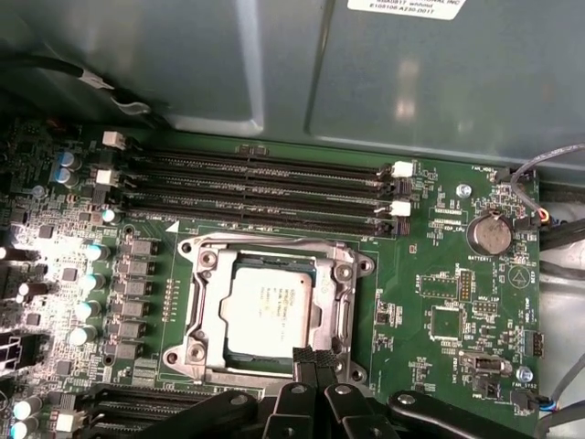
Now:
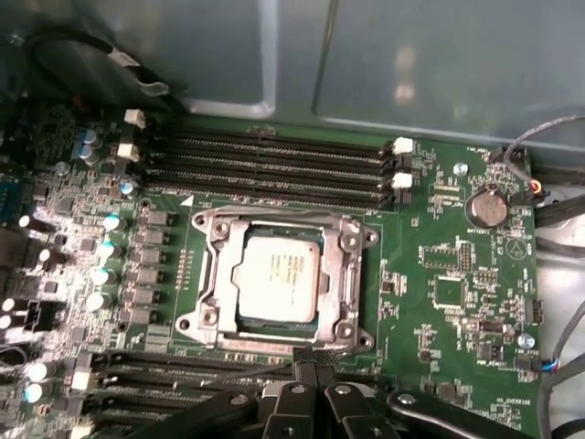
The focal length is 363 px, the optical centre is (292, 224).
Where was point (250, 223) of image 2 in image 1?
[239, 252]
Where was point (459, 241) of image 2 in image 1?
[459, 269]
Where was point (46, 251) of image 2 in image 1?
[26, 284]
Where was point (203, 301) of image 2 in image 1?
[190, 335]
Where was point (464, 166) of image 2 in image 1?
[468, 188]
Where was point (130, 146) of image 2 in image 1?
[109, 173]
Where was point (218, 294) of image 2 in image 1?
[205, 328]
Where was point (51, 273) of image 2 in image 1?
[33, 305]
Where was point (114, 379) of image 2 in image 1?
[101, 415]
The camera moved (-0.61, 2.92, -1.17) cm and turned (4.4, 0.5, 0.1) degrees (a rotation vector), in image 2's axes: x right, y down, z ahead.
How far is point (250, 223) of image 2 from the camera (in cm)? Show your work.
Match in image 1: (239, 252)
Lens distortion: small
Corrected for the turn = (239, 252) rotated by (-4.4, -0.5, -0.1) degrees = (235, 280)
Shift in y = 280 - 223 = 57 px
Pixels from centre = 280 - 224 = 56 px
Depth = (focal length × move down - pixels from centre × move ahead) / shift = (363 × 2.92 - 56 × (-1.17)) / 57 = (1059.96 - (-65.52)) / 57 = 1125.48 / 57 = 19.7 cm
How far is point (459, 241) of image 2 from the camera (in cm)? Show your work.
Match in image 1: (459, 269)
Lens distortion: small
Corrected for the turn = (459, 269) rotated by (-4.4, -0.5, -0.1) degrees = (457, 297)
Shift in y = 297 - 241 = 56 px
Pixels from centre = 297 - 224 = 73 px
Depth = (focal length × move down - pixels from centre × move ahead) / shift = (363 × 2.92 - 73 × (-1.17)) / 56 = (1059.96 - (-85.41)) / 56 = 1145.37 / 56 = 20.5 cm
